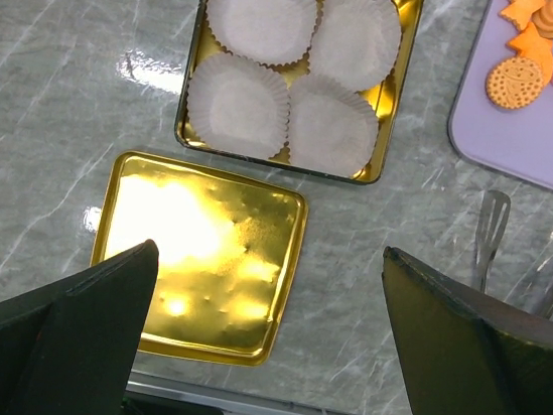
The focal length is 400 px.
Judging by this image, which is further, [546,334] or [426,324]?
[426,324]

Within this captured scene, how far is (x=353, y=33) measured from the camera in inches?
13.39

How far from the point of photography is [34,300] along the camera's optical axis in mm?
90

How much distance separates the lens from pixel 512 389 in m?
0.064

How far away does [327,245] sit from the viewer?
383 millimetres

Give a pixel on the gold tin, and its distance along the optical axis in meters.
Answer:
[392, 83], 0.338 meters

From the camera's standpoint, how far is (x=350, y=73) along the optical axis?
1.140ft

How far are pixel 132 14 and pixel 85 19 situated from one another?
0.127ft

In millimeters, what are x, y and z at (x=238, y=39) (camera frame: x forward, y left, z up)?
(326, 32, 139)

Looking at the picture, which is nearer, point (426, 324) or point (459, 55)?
point (426, 324)

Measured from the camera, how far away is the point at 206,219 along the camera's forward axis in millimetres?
363

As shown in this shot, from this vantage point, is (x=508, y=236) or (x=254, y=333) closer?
(x=254, y=333)

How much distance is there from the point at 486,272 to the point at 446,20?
0.844 ft

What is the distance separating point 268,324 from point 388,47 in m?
0.278

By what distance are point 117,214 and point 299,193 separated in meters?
0.163

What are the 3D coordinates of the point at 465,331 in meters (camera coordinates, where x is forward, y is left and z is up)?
(0.080, -0.039, -0.026)

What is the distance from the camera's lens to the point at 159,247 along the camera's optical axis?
1.185 feet

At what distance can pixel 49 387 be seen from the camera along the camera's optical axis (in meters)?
0.083
